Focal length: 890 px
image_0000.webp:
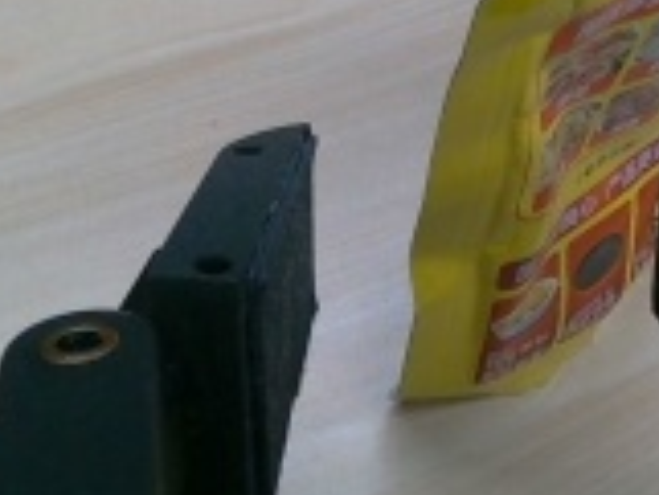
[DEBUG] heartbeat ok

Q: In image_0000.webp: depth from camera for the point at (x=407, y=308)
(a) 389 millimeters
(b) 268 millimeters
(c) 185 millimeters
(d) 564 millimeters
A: c
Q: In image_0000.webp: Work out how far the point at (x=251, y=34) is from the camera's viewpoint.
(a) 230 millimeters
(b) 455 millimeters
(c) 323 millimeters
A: a
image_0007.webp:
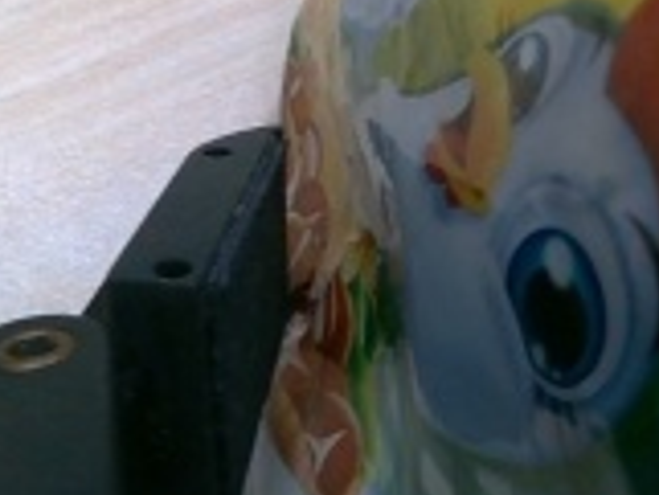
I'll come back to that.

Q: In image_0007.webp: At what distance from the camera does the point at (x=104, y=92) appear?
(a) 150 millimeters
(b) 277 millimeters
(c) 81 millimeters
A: a
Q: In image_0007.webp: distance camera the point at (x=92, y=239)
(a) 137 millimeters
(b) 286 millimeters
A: a
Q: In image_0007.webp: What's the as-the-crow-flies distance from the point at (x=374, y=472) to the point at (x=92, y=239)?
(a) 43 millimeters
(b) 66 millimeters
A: b
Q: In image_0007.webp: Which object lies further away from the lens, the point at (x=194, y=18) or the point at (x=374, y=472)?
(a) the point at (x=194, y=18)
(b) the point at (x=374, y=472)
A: a
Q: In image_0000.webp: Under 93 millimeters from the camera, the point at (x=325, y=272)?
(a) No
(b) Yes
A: a
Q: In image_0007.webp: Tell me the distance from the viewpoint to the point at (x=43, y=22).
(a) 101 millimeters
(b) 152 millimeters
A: b
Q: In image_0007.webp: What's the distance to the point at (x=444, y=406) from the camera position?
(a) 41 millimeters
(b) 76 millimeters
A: b
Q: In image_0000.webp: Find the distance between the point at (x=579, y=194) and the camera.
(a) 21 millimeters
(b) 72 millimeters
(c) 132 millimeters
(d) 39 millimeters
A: c
